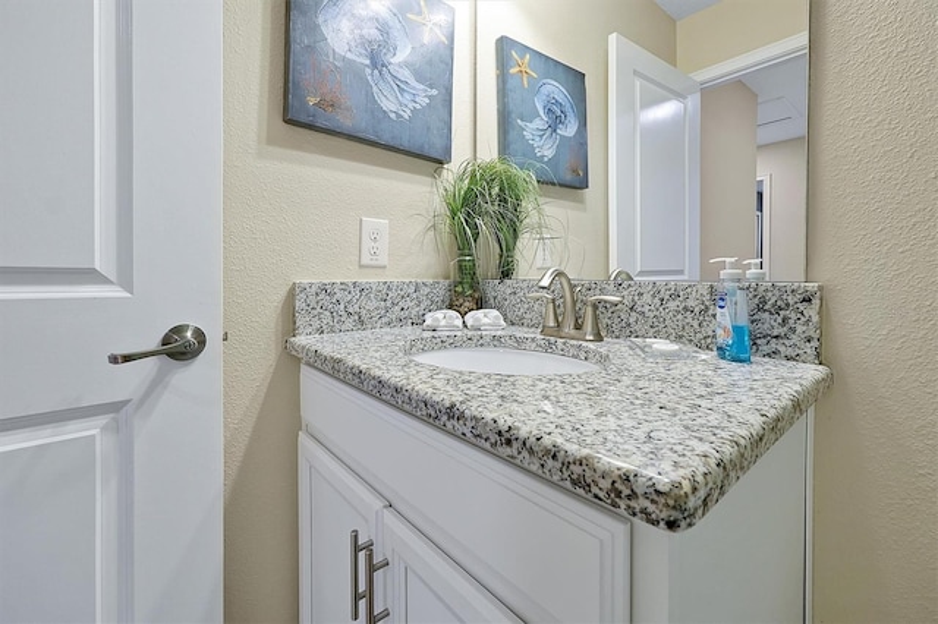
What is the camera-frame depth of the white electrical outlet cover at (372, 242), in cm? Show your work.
Edge pixels: (374, 218), (373, 267)
Actual span across the view ≈ 12.5 cm
Span in the image = √((374 - 373)² + (267 - 218)²) = 49 px
Focal length ≈ 440 px
Depth = focal length · actual span / span in the image = 440 · 12.5 / 49 = 112.2 cm
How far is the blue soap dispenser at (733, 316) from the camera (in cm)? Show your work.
Edge pixels: (727, 257), (734, 362)
Actual span across the view ≈ 16.5 cm
Span in the image = √((734 - 727)² + (362 - 257)²) = 105 px
Depth = focal length · actual span / span in the image = 440 · 16.5 / 105 = 69.1 cm
